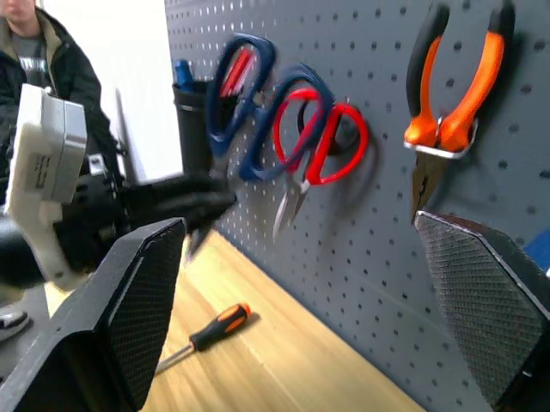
> Which is more close to camera, the slim orange-and-black screwdriver located at column 211, row 330 or the surface at column 526, row 282?
the surface at column 526, row 282
> Which object, the surface at column 362, row 370 or the surface at column 464, row 261, has more distance to the camera?
the surface at column 362, row 370
> What distance is the surface at column 146, row 241 from the camera at?
approximately 7.8 cm
> Which has the larger depth value, the surface at column 535, row 152 or the surface at column 374, row 15?
the surface at column 374, row 15
> Distance of the surface at column 464, row 261 relative to the slim orange-and-black screwdriver located at column 211, row 330?
approximately 39.0 cm
> Tell me how far into the scene the surface at column 129, row 370 sits, measured from the camera.
approximately 6.5 cm
